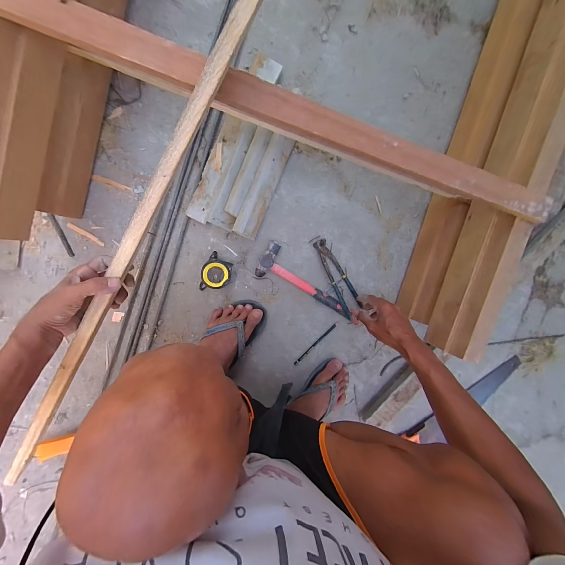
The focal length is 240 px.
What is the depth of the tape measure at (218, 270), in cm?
59.6
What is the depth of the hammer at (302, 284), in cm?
63.3
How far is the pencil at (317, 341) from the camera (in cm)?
66.6
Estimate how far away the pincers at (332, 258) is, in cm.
63.0
